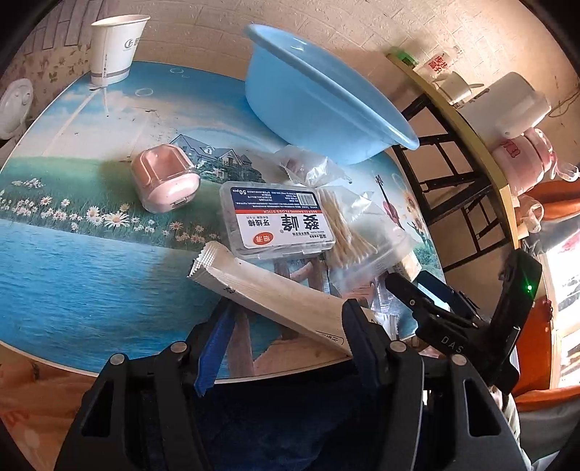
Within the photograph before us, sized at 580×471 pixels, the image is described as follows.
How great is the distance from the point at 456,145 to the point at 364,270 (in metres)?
0.750

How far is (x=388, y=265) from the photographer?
0.166 m

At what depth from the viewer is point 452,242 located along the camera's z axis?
3.784ft

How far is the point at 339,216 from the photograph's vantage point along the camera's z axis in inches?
6.99

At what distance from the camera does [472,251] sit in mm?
1013

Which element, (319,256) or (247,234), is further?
(319,256)

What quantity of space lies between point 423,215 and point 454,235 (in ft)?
2.946

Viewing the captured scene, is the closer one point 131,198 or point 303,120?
point 131,198

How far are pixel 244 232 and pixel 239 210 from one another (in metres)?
0.015

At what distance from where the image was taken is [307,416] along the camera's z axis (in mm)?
115

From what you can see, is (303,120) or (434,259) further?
(434,259)

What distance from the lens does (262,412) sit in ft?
0.348

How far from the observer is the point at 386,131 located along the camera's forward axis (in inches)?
6.32

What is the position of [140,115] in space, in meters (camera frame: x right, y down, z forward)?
(-0.140, -0.122, 0.148)

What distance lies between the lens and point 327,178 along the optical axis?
0.187m

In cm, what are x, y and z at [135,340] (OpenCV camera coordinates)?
(-8.2, 5.0, 9.0)

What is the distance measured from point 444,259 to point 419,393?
1.508m

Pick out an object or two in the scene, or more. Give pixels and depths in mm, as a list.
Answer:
- long paper sachet (275, 290): 122 mm
